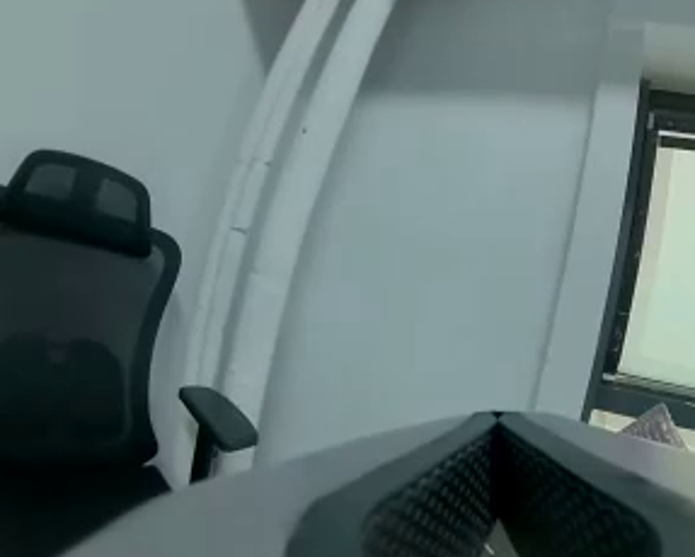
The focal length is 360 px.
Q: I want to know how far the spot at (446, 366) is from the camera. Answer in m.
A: 0.776 metres
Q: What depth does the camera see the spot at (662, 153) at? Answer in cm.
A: 74.6 centimetres
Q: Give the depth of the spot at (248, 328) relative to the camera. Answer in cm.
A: 81.2 centimetres
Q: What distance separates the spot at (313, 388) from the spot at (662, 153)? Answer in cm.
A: 120.7 centimetres
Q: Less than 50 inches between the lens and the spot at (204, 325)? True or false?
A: true
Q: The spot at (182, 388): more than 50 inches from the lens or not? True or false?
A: false
